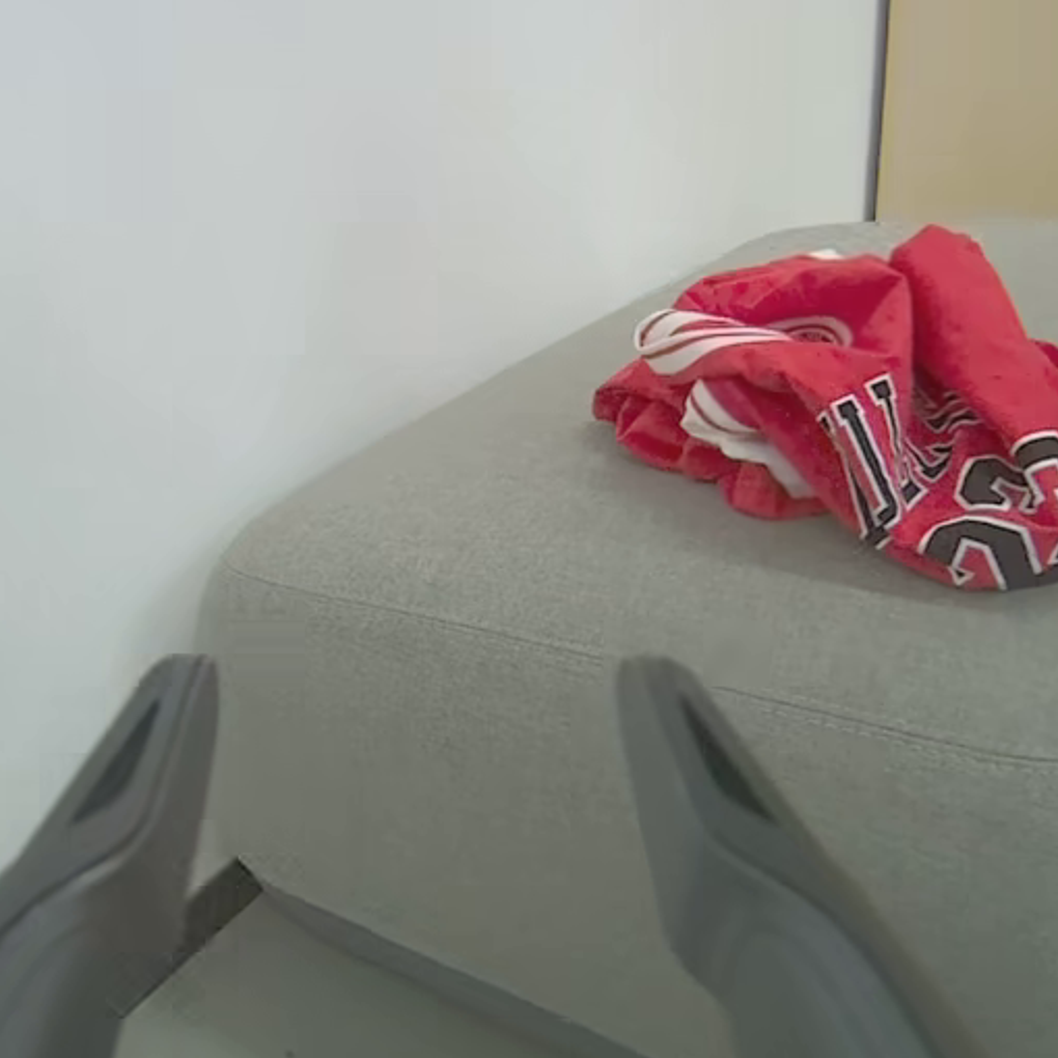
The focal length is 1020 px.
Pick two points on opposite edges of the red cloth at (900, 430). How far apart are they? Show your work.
Physical size ≈ 14.5 cm
Endpoints: (863, 537), (967, 240)
Size in the image = √((967 − 863)² + (537 − 240)²) = 315 px
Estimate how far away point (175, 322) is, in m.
0.625
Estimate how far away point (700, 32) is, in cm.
115.9
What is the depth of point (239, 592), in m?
0.583
